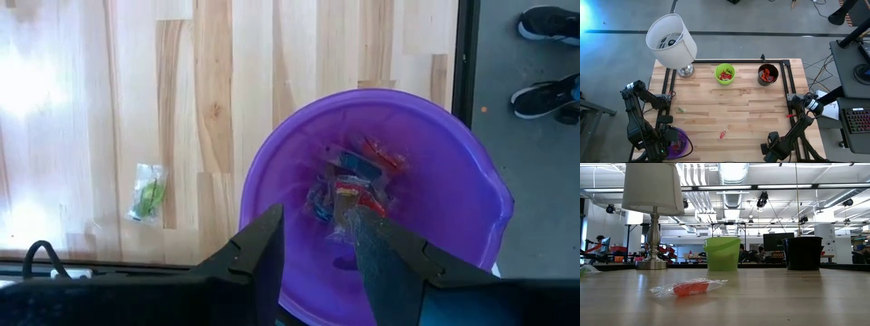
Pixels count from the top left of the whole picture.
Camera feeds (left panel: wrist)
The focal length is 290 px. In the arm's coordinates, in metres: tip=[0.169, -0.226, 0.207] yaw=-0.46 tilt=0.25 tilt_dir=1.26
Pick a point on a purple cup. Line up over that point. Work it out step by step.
Purple cup: at (273, 146)
Where the gripper would land: (310, 167)
Offset right in the picture ≈ -0.025 m
Offset up in the picture ≈ 0.024 m
Picture right, in the arm's axes = (cos(yaw), sin(yaw)) = (cos(-0.46), sin(-0.46)) = (0.896, -0.444)
Picture up, in the arm's axes = (-sin(yaw), cos(yaw)) = (0.444, 0.896)
Move = offset right * picture right + offset up * picture up = -0.025 * (0.896, -0.444) + 0.024 * (0.444, 0.896) = (-0.012, 0.033) m
New position = tip + move = (0.169, -0.226) + (-0.012, 0.033) = (0.157, -0.193) m
Distance to move = sqrt((-0.012)^2 + 0.033^2) = 0.035 m
Lined up before the move (within 0.02 m)? 0.035 >= 0.02, so no
